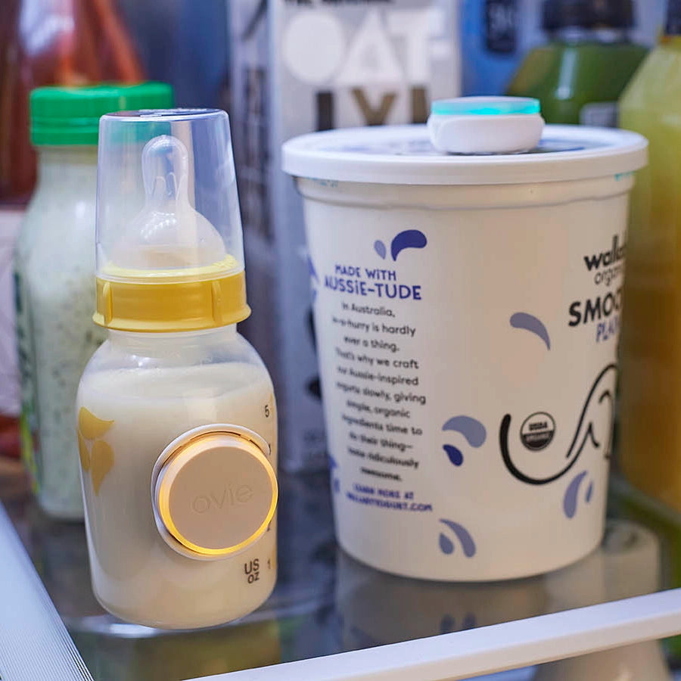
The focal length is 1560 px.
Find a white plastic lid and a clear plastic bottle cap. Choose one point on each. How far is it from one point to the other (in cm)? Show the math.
White plastic lid: pixel (440, 167), depth ≈ 50.6 cm
Clear plastic bottle cap: pixel (169, 222), depth ≈ 48.9 cm
Difference across the image ≈ 8.8 cm
Depth difference = 50.6 − 48.9 = 1.7 cm
Total distance = √(difference across the image² + depth difference²) = √(8.8² + 1.7²) = 9.0 cm
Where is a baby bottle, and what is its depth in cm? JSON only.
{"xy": [174, 382], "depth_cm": 48.0}
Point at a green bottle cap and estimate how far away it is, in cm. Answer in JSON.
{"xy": [88, 110], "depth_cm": 55.9}
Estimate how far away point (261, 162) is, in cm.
64.5
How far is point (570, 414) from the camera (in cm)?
54.4
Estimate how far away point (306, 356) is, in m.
0.645
